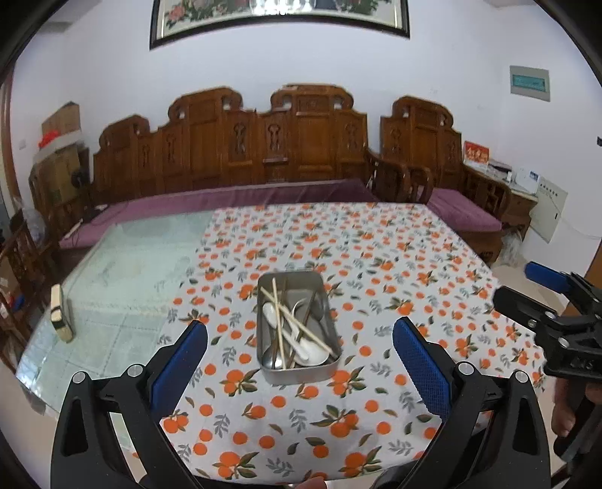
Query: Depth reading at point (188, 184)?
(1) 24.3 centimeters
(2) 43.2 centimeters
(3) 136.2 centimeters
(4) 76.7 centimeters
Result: 3
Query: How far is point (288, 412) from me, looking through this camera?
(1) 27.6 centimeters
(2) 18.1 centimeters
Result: 1
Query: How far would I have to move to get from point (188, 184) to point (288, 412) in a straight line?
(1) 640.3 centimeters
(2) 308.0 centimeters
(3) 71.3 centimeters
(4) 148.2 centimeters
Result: 4
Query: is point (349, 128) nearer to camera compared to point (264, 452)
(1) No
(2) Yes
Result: 1
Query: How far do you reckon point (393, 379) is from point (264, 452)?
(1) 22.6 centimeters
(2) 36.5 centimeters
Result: 1
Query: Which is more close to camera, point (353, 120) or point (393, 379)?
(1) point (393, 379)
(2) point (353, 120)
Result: 1
